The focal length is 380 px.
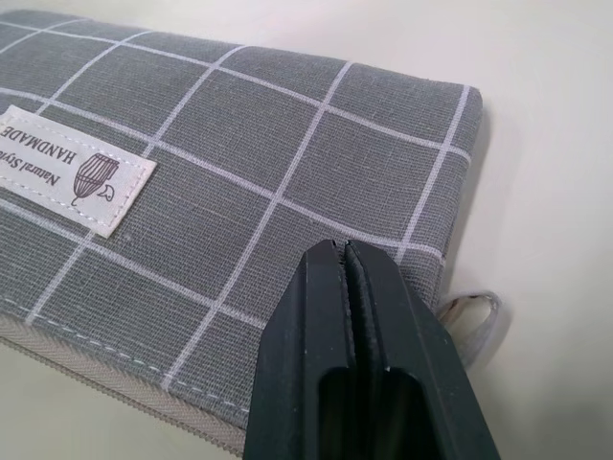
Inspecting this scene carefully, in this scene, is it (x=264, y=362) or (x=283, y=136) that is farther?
(x=283, y=136)

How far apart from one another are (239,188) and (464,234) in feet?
0.214

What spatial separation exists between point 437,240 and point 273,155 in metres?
0.052

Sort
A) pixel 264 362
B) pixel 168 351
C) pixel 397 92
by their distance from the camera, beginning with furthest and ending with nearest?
pixel 397 92 → pixel 168 351 → pixel 264 362

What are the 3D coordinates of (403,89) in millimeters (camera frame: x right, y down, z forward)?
(33, -46, 124)

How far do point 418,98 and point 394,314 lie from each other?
0.272 feet

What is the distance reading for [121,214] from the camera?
104 millimetres

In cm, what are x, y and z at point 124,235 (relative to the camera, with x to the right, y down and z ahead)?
(-4.8, 0.1, 10.2)

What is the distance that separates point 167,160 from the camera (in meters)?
0.112

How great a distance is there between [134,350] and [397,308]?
2.40 inches

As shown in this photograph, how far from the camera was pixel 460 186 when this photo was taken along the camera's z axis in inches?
4.22

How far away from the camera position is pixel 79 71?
5.05 inches

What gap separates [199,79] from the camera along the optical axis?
12.5cm

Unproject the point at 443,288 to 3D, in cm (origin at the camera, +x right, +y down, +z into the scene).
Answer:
(3.7, 1.5, 10.0)

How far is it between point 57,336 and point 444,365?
87 mm

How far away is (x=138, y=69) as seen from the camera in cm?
12.8

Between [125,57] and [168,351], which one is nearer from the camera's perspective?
[168,351]

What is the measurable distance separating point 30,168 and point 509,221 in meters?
0.140

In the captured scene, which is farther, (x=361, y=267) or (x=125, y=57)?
(x=125, y=57)

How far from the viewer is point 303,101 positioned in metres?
0.122

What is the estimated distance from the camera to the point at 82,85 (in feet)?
0.409

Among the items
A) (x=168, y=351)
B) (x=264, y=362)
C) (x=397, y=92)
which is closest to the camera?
(x=264, y=362)

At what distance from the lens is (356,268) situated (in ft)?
0.273
